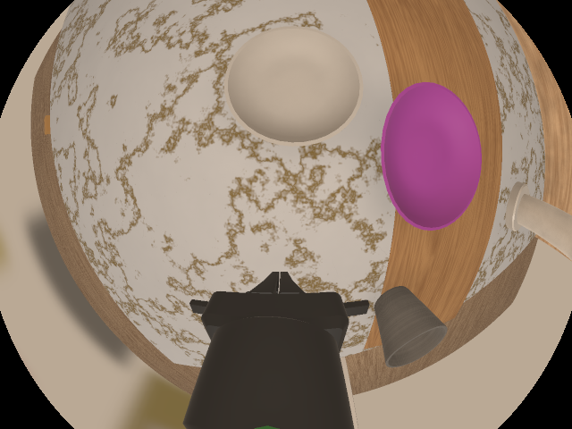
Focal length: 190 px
Taking depth into account, the bowl @ <293, 86> and the spot at <354, 274> are 20 cm apart.
Of the two, the bowl @ <293, 86> and the spot at <354, 274>, the one nearest the camera is the bowl @ <293, 86>.
As far as I can tell, the cup @ <405, 326> is 14 cm from the camera.
The estimated distance from the spot at <115, 118> to the cup @ <405, 326> is 40 cm.
From the viewpoint of this photo, the spot at <323, 220> is 17 cm away.
